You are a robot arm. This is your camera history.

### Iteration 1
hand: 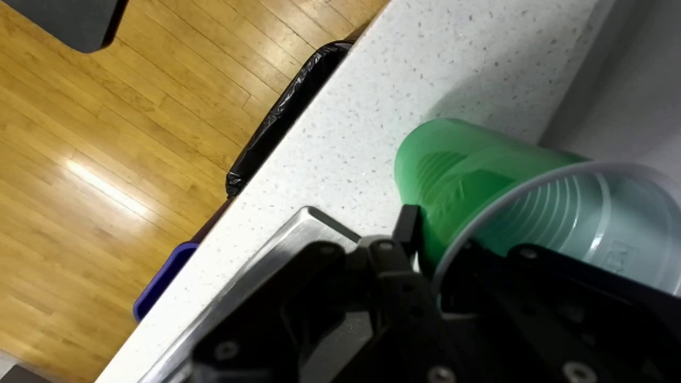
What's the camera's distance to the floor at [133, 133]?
The floor at [133, 133] has a depth from the camera of 1.27 metres.
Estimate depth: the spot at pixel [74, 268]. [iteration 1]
By my estimate, the spot at pixel [74, 268] is 1.61 metres from the camera.
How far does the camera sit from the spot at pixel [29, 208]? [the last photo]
From the lens, the spot at pixel [29, 208] is about 1.47 metres away.

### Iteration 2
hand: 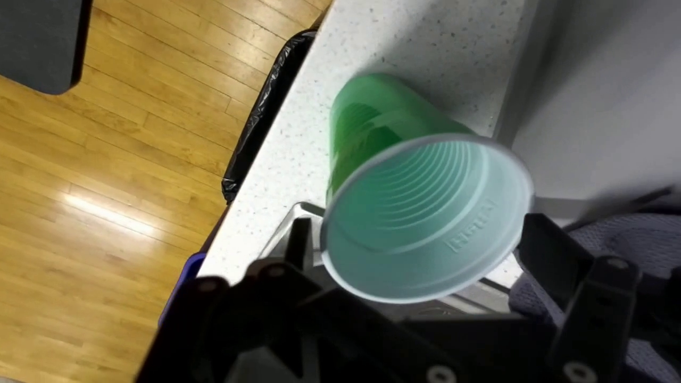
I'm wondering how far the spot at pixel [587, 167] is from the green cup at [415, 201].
The green cup at [415, 201] and the spot at pixel [587, 167] are 0.15 metres apart.
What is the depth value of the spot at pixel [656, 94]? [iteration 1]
The spot at pixel [656, 94] appears at a camera distance of 0.22 metres.
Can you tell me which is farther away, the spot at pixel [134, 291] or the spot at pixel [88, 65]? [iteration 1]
Between the spot at pixel [134, 291] and the spot at pixel [88, 65], the object deeper in the scene is the spot at pixel [134, 291].
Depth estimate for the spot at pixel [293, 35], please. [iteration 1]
From where the picture was taken, the spot at pixel [293, 35] is about 1.06 metres away.
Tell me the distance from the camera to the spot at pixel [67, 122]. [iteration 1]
From the lens, the spot at pixel [67, 122] is about 1.27 metres away.
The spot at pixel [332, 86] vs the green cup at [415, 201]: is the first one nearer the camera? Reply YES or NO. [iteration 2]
NO.
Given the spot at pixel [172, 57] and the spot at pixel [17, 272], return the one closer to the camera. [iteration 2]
In the depth comparison of the spot at pixel [172, 57] and the spot at pixel [17, 272], the closer one is the spot at pixel [172, 57].
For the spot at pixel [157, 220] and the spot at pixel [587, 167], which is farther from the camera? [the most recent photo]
Ranking the spot at pixel [157, 220] and the spot at pixel [587, 167] by depth, the farther comes out as the spot at pixel [157, 220].
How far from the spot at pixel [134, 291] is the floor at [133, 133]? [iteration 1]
The direct distance between the floor at [133, 133] and the spot at pixel [134, 291] works out to 0.73 metres.
